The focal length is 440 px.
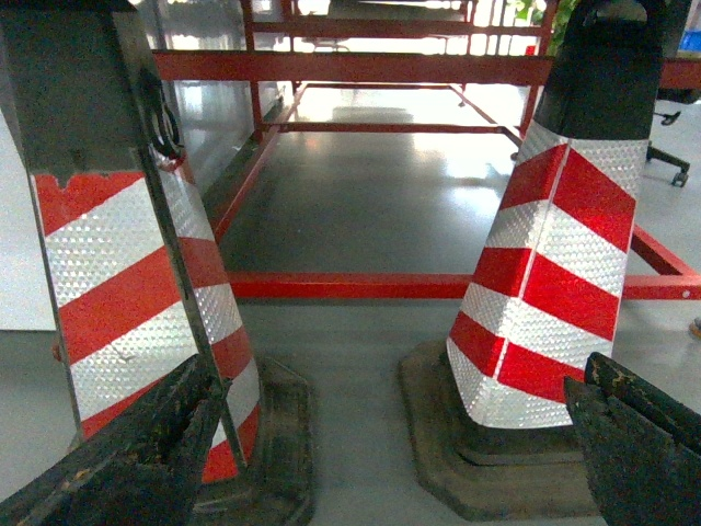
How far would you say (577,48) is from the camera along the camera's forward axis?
18.66 inches

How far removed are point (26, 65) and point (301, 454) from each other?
557 millimetres

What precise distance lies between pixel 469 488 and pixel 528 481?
0.293 ft

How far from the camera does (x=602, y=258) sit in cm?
54.3

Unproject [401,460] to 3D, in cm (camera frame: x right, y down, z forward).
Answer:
(6.4, 29.9, 70.5)

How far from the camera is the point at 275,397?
73.3 cm

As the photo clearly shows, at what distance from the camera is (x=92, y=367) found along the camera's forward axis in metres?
0.46

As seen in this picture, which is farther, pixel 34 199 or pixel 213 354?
pixel 213 354

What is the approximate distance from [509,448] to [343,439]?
10.39 inches

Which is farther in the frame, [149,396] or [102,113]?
[102,113]

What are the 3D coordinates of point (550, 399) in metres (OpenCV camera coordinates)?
(0.269, 0.179, 0.628)

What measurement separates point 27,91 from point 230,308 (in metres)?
0.31

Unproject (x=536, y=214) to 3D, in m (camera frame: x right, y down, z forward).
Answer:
(0.209, -0.071, 0.527)

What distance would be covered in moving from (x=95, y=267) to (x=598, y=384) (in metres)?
0.45

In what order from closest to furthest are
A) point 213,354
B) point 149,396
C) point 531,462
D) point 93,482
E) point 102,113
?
point 93,482
point 149,396
point 102,113
point 213,354
point 531,462

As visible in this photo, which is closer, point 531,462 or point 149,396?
point 149,396

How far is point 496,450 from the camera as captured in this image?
662mm

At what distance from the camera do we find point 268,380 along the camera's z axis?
763 millimetres

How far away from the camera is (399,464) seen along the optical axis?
70.1 centimetres

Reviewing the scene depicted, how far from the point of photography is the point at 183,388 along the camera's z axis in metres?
0.09

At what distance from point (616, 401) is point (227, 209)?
1182 millimetres

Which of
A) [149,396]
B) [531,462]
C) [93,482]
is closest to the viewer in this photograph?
[93,482]

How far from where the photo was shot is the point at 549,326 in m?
0.58
